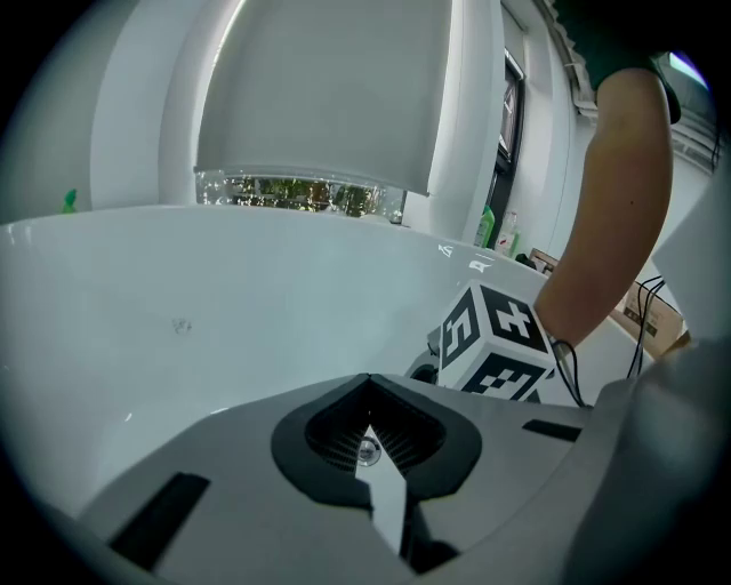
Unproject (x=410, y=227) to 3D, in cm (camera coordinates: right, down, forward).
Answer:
(18.9, -27.8, 72.4)

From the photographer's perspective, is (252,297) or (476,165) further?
(476,165)

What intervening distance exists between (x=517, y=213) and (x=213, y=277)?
1.496 meters

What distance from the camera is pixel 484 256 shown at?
275 millimetres

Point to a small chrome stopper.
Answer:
(367, 451)

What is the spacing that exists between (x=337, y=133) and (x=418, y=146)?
28.5 centimetres

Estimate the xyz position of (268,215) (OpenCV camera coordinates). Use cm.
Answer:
(-14.7, -11.2, 22.4)

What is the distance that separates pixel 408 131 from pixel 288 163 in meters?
0.400

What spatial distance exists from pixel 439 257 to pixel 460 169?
41.5 centimetres

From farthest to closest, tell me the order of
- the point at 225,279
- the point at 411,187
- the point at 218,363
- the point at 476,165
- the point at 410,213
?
the point at 410,213, the point at 411,187, the point at 476,165, the point at 218,363, the point at 225,279

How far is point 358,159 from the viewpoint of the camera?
1.410ft

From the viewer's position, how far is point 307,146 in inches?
14.31

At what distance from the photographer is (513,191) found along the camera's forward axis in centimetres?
86.6

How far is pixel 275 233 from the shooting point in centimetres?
23.9

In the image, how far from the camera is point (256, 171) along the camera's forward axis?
0.347m

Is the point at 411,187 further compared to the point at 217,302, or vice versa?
the point at 411,187

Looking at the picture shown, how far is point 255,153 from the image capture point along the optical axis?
0.320 m

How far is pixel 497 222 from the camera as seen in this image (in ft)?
3.328
